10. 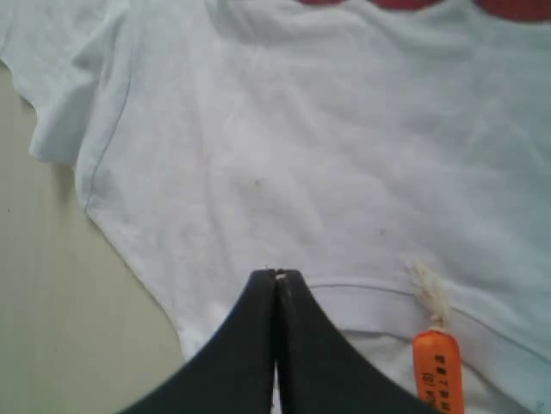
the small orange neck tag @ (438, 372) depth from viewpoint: 14.1 centimeters.
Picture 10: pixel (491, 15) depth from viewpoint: 13.7 centimeters.
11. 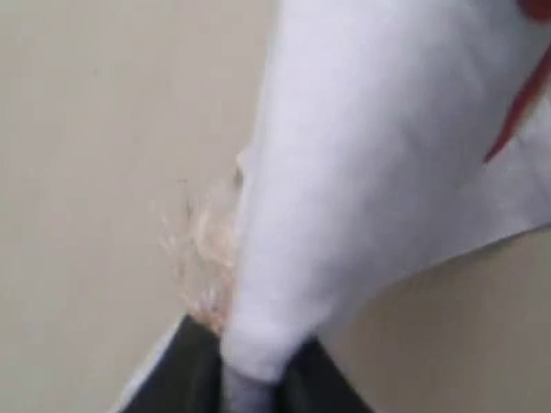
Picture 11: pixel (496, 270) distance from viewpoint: 38.5 centimeters.
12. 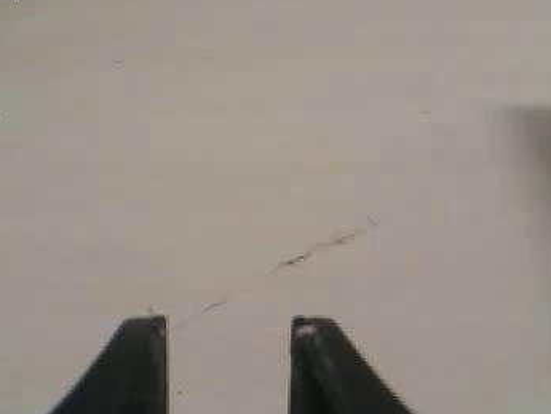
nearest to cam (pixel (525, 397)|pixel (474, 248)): Pixel (525, 397).
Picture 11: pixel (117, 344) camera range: 49.1 centimeters.
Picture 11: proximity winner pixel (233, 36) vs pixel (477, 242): Pixel (477, 242).
